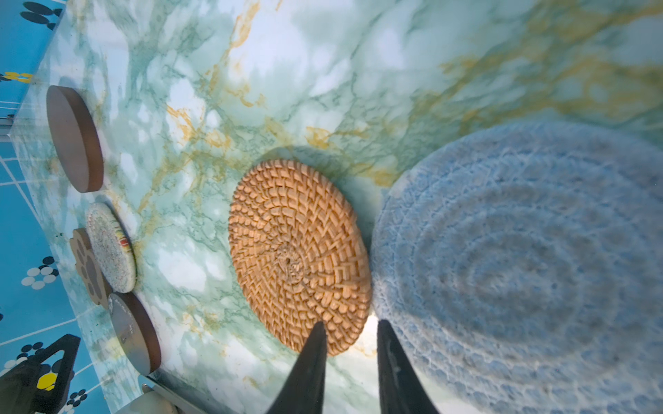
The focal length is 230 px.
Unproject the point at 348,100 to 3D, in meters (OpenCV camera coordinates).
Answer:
(0.000, -0.041, 0.101)

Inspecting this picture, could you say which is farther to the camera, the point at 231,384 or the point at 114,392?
the point at 114,392

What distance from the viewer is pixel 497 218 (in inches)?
3.05

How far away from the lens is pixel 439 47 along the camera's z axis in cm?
8.2

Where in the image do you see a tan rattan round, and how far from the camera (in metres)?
[297, 257], 0.127 metres

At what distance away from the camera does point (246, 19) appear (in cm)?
11.9

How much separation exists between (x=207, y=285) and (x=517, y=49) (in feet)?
0.787

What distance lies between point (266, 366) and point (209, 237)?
0.336ft

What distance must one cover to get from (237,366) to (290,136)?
0.646 ft

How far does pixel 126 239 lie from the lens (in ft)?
0.859

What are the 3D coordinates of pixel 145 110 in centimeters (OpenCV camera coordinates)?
(-16.6, -6.9, 18.6)

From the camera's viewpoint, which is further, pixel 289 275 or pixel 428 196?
pixel 289 275

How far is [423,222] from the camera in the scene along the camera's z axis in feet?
0.296

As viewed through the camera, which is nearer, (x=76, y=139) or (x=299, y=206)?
(x=299, y=206)

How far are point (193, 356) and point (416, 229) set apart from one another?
27.9 cm

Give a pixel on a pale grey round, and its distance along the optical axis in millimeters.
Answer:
[520,268], 77 millimeters

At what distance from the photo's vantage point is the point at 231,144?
144mm

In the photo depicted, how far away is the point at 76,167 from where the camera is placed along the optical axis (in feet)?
0.845

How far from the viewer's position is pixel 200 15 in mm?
135
